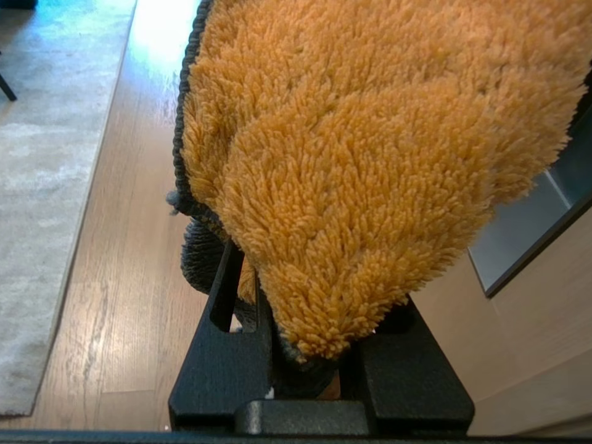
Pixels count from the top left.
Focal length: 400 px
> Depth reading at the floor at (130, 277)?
It's roughly 1.07 metres from the lens.
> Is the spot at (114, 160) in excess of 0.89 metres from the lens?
Yes.
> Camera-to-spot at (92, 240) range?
Roughly 1.13 metres.
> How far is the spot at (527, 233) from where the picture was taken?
I'd estimate 0.74 metres.
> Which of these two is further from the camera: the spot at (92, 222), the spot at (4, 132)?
That's the spot at (4, 132).
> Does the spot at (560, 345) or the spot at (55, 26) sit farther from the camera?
The spot at (55, 26) is the farther one.
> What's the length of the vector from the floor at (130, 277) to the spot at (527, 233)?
Roughly 0.95 metres.
